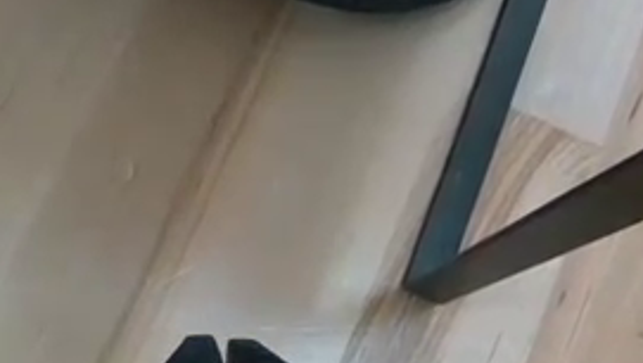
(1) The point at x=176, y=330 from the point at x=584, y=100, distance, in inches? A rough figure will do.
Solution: 6 inches
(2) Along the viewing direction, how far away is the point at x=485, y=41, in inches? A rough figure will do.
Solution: 10 inches
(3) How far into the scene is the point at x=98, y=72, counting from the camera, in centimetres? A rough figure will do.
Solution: 21 centimetres
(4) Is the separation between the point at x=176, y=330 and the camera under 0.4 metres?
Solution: yes
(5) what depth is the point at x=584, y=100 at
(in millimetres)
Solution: 250 millimetres
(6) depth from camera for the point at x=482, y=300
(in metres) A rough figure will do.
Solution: 0.22 metres
